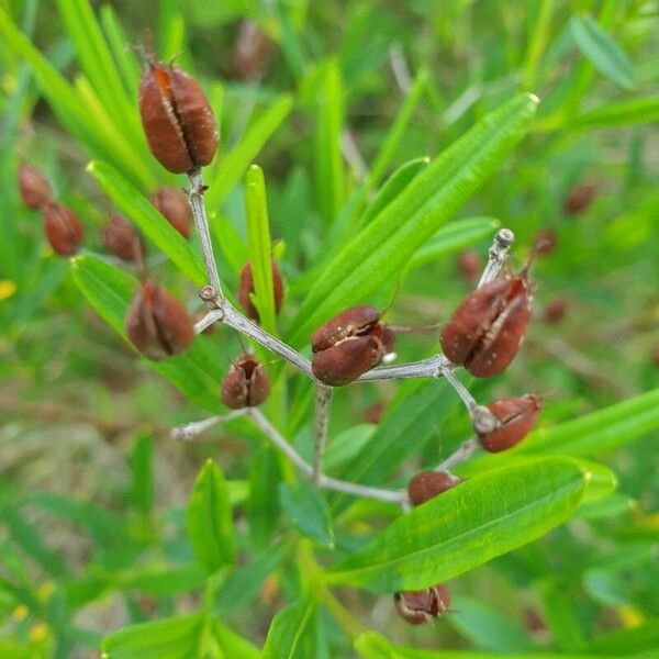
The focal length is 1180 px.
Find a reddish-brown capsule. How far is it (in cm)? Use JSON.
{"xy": [177, 119], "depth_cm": 10.3}
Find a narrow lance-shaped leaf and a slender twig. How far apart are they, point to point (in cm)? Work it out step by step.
Narrow lance-shaped leaf: pixel (468, 526), depth: about 10.5 cm
Slender twig: pixel (321, 427), depth: about 11.6 cm
Difference across the image: about 1.5 cm
Depth difference = 11.6 - 10.5 = 1.1 cm
Total distance = sqrt(difference across the image^2 + depth difference^2) = sqrt(1.5^2 + 1.1^2) = 1.9 cm
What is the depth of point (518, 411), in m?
0.110
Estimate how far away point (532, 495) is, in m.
0.100
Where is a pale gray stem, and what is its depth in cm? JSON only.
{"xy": [203, 227], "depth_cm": 10.4}
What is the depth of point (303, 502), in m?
0.130
